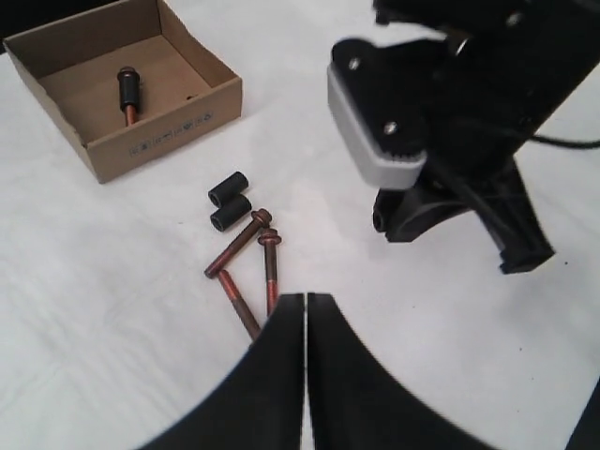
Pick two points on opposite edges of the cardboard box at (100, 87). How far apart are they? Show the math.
Physical size ≈ 15.4 cm
Edges: (48, 114), (195, 38)
Size in the image = √((195 − 48)² + (114 − 38)²) = 165 px
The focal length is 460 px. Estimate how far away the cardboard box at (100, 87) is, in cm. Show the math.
Depth = focal length × physical size / size in the image = 460 × 15.4 / 165 = 42.9 cm
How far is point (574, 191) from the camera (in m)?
0.477
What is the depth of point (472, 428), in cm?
34.3
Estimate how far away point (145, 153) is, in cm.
40.8
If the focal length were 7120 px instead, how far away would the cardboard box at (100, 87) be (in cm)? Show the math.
Depth = focal length × physical size / size in the image = 7120 × 15.4 / 165 = 664.5 cm
